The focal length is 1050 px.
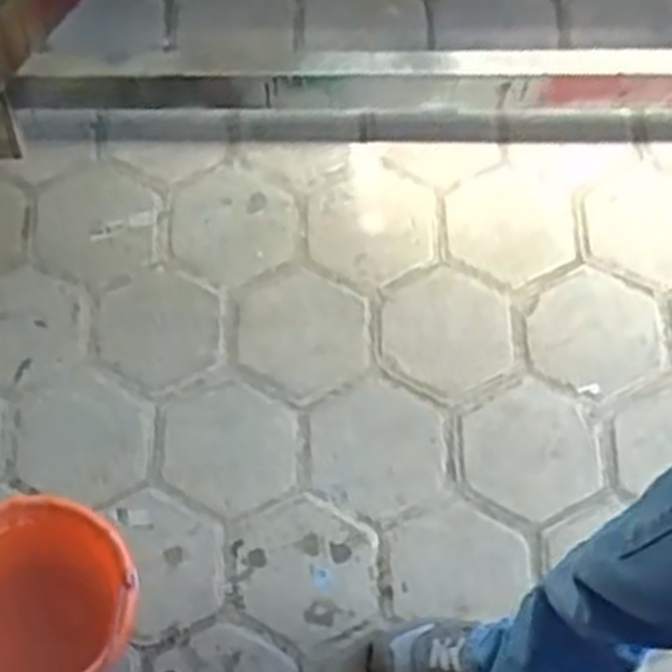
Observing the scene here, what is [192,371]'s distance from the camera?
4.808 ft

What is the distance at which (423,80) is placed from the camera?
1498 mm

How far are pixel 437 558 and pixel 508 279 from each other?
420 mm

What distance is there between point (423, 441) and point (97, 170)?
0.632 meters

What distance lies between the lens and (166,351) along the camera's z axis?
147.7cm

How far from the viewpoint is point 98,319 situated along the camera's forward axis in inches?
58.28

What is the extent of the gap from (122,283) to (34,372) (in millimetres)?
187

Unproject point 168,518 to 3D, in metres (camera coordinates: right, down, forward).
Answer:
(-0.221, 0.240, 1.362)

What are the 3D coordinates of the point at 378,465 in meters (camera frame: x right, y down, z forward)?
(0.056, 0.175, 1.431)

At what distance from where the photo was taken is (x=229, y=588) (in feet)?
4.360

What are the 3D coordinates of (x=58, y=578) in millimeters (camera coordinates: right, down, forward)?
(-352, 307, 1280)

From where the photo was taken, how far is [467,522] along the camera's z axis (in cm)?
141.2

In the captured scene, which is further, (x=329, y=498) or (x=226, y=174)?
(x=226, y=174)

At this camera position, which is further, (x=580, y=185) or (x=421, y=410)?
(x=580, y=185)

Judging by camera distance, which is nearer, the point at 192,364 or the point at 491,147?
the point at 192,364

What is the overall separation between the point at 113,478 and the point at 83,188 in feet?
1.475

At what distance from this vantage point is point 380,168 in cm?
163.9

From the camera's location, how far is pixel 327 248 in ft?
5.192

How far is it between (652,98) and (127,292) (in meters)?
0.745

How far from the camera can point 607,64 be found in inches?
60.31

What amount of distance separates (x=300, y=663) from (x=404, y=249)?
2.062 ft
